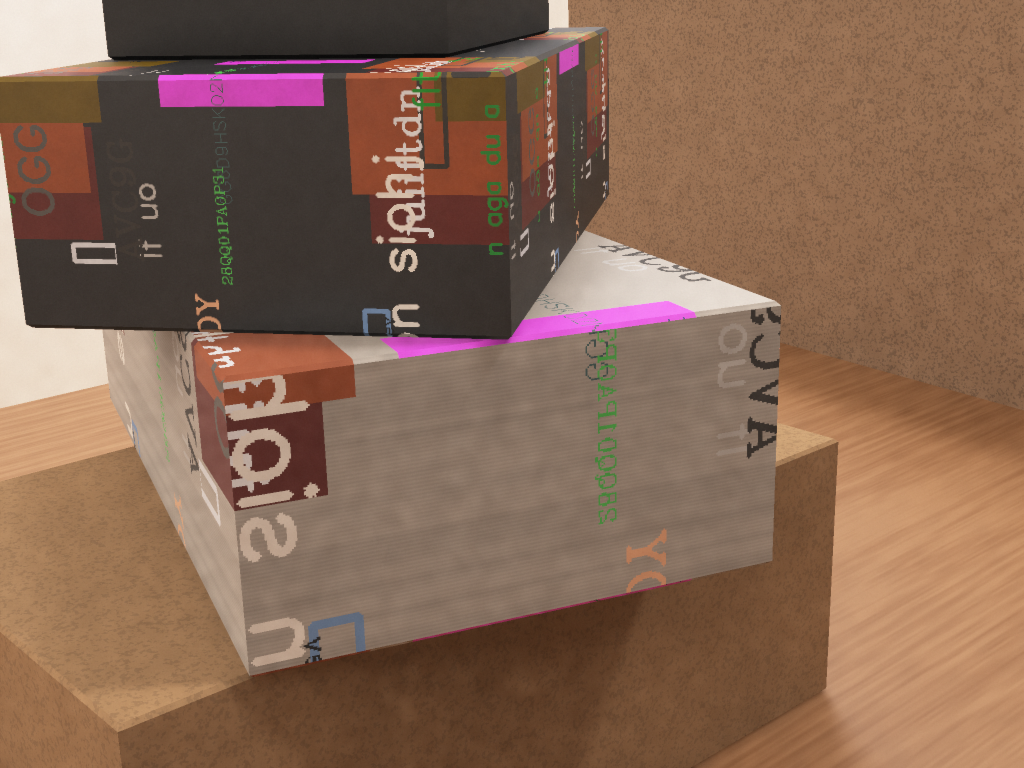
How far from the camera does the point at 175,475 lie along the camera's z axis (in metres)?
0.272

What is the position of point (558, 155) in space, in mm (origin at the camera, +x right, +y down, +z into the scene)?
(9, -45, 268)

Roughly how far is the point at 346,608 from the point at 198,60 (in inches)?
4.20

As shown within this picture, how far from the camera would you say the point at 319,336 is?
0.754 ft

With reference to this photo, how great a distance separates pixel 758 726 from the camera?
33.1cm

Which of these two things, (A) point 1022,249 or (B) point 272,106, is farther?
(A) point 1022,249

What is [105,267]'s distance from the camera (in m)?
0.233

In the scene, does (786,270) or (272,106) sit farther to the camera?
(786,270)

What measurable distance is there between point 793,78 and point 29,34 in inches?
91.93

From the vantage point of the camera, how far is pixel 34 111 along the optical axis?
0.745 feet

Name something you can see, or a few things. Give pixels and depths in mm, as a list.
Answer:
- box (463, 459): 228 mm

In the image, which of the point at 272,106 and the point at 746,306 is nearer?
the point at 272,106

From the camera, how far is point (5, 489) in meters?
0.309

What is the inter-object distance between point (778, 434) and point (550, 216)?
0.334ft

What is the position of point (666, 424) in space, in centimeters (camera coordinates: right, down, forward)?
(2.8, 0.7, 24.3)

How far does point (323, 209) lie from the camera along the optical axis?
0.223 m

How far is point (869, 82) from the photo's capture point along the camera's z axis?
58.8 centimetres

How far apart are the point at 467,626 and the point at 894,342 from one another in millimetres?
412
